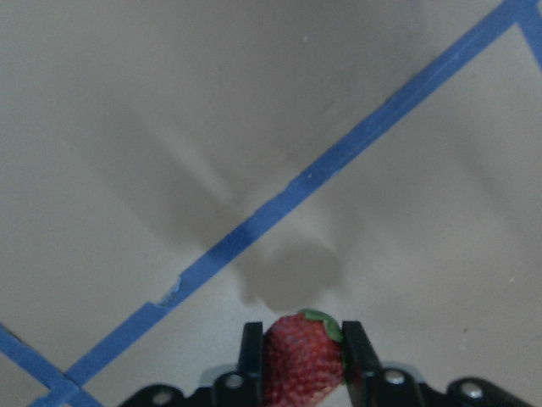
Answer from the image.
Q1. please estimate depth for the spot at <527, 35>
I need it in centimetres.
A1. about 15.5 cm

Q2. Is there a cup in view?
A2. No, there is no cup.

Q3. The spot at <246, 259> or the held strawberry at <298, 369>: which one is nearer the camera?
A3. the held strawberry at <298, 369>

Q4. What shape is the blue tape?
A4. The blue tape forms long, straight, narrow strips.

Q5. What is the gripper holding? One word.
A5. Strawberry

